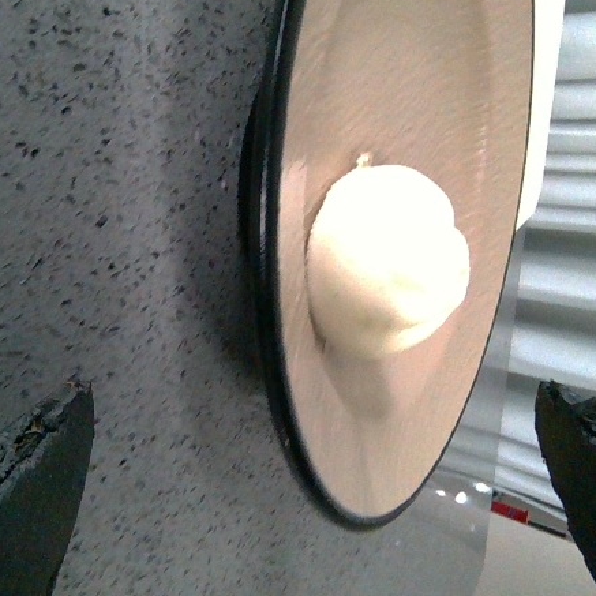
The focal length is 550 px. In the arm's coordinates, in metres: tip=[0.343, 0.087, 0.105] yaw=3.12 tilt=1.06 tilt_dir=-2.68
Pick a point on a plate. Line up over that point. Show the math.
Plate: at (409, 78)
Where the gripper would land: (284, 393)
Gap right in the picture ≈ 0.116 m
Gap up in the picture ≈ 0.086 m
Picture right, in the arm's axes = (cos(yaw), sin(yaw)) = (cos(3.12), sin(3.12)) = (-1.000, 0.022)
Picture up, in the arm's axes = (-sin(yaw), cos(yaw)) = (-0.022, -1.000)
Move = gap right · picture right + gap up · picture up = 0.116 · (-1.000, 0.022) + 0.086 · (-0.022, -1.000) = (-0.118, -0.083) m
New position = tip + move = (0.343, 0.087) + (-0.118, -0.083) = (0.225, 0.004) m
Distance to move = √((-0.118)² + (-0.083)²) = 0.144 m
Lined up already (within 0.02 m)? 0.144 ≥ 0.02, so no
